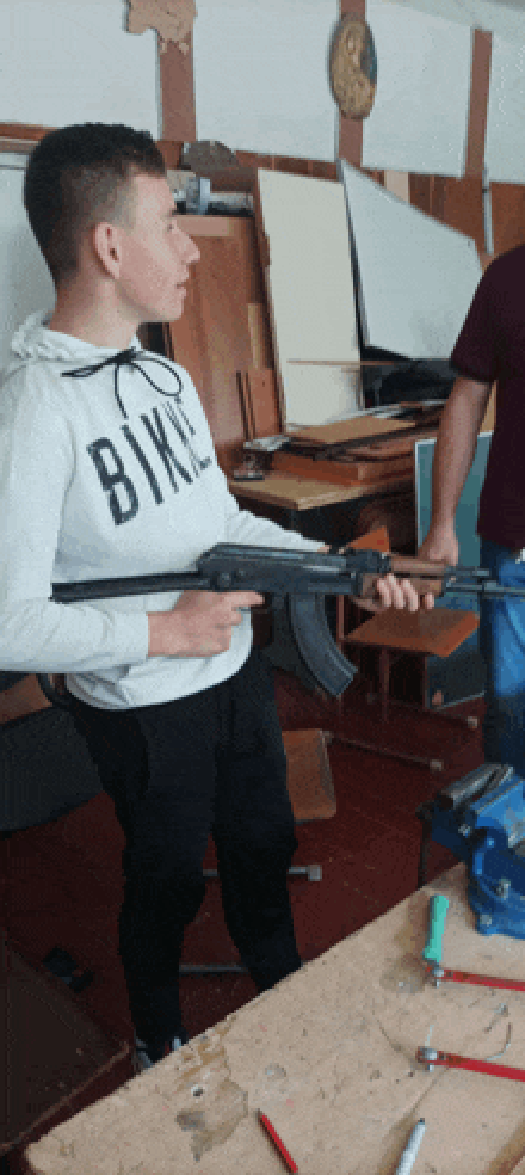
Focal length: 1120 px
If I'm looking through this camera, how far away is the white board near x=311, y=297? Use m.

4.26 m.

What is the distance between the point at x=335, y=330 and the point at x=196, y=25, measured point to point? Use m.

1.22 m.

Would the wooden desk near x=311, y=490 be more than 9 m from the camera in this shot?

Nope.

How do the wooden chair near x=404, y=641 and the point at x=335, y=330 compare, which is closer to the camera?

The wooden chair near x=404, y=641.

